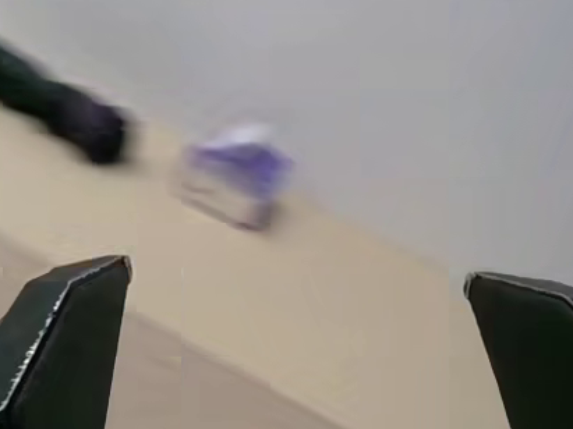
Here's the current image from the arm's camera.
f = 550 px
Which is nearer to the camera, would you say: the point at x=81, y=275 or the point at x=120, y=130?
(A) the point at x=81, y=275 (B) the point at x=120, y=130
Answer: A
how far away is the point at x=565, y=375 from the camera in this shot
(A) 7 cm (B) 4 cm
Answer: A
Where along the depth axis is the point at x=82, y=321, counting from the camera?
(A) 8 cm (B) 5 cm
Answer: A
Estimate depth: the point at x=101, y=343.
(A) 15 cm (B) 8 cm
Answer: B
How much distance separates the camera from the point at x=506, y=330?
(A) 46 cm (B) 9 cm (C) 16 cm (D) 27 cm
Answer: B
